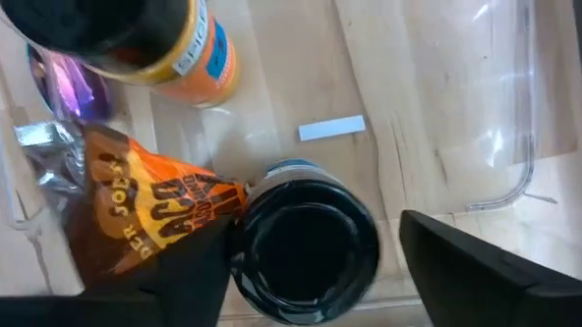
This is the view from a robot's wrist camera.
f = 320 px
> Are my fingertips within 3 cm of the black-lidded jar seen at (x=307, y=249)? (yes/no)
yes
